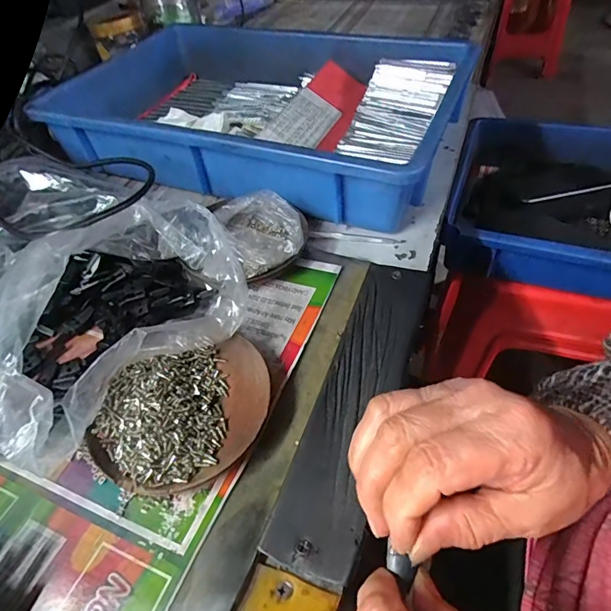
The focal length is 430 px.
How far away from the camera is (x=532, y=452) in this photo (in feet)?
0.551

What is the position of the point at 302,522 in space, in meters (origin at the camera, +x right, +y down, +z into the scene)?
(-0.002, 0.116, 0.229)

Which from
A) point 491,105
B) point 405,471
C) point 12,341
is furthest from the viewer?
point 491,105

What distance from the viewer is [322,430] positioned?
261mm

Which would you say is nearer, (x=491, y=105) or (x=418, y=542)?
(x=418, y=542)

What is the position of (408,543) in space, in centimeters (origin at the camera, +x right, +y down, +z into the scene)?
(4.3, 9.8, 17.8)

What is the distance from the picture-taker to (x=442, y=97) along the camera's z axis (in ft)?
1.598

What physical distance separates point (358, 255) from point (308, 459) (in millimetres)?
195

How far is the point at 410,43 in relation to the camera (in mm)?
513

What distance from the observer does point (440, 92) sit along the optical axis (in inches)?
19.19

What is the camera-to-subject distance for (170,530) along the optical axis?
9.39 inches

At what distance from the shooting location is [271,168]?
386 mm

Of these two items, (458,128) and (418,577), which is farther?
(458,128)

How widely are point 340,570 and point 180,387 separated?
0.467 ft

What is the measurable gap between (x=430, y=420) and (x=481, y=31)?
2.781 ft

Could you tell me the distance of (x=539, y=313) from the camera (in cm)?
53.5

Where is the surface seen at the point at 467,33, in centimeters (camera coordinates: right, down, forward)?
(29.1, -49.0, 77.4)

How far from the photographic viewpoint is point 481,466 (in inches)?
6.54

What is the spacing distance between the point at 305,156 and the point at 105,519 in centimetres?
29.1

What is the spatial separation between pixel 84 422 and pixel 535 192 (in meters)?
0.559

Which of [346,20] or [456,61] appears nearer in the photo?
[456,61]

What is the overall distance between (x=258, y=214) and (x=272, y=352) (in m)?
0.138

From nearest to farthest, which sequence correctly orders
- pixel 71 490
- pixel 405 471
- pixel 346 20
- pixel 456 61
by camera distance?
1. pixel 405 471
2. pixel 71 490
3. pixel 456 61
4. pixel 346 20
